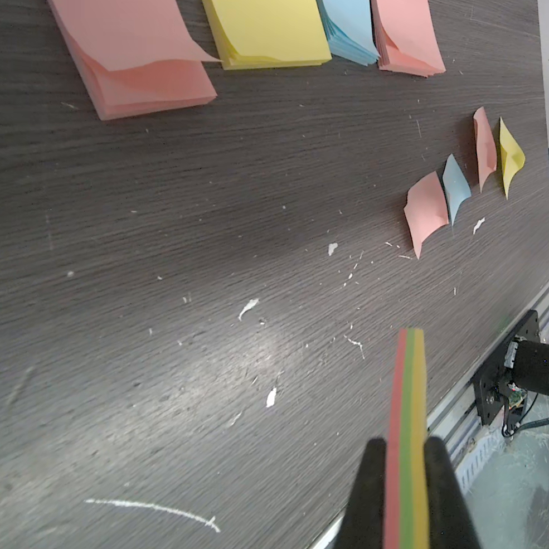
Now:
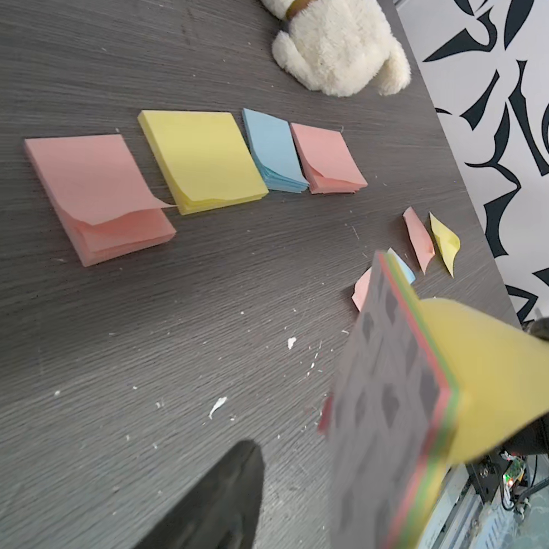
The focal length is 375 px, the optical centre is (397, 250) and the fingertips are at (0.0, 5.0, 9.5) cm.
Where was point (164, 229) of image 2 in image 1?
[202, 89]
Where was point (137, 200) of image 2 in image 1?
[169, 41]
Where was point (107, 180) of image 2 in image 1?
[131, 2]
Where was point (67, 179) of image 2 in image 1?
out of view
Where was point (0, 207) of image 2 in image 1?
out of view
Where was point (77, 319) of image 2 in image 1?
[93, 188]
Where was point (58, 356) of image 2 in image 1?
[71, 230]
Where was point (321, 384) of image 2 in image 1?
[356, 297]
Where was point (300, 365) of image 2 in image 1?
[337, 274]
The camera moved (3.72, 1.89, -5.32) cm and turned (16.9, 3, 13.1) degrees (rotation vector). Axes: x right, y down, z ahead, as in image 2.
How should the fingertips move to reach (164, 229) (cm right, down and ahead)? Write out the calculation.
In image 1: (202, 89)
Lens distortion: small, but non-square pixels can throw off triangulation
Depth ≈ 25.0 cm
Right of the camera = (x - centre x) × depth / focal length = (164 - 397) × 25.0 / 375 = -15.5 cm
Down from the camera = (y - centre y) × depth / focal length = (229 - 250) × 25.0 / 375 = -1.4 cm
Offset = (right, down, depth) - fingertips = (-15.5, -1.4, 25.0) - (0.0, 5.0, 9.5) = (-15.5, -6.4, 15.5) cm
Between the fingers? no
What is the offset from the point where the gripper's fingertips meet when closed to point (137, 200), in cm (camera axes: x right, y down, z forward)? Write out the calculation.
In image 1: (169, 41)
Lens distortion: small, but non-square pixels can throw off triangulation
Depth ≈ 24.7 cm
Right of the camera ≈ -17.2 cm
Down from the camera ≈ -3.1 cm
Offset = (right, down, depth) - fingertips = (-17.2, -3.1, 24.7) - (0.0, 5.0, 9.5) = (-17.2, -8.1, 15.2) cm
Between the fingers? no
